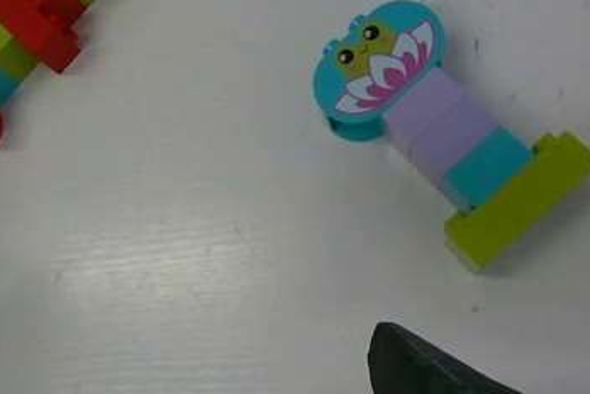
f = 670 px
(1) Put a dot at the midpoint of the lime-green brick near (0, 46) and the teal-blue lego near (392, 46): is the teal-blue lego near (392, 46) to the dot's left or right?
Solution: Right.
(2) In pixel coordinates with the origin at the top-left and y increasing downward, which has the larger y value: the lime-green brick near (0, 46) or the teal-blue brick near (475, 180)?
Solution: The teal-blue brick.
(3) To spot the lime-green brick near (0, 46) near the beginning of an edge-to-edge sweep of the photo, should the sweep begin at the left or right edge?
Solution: Left.
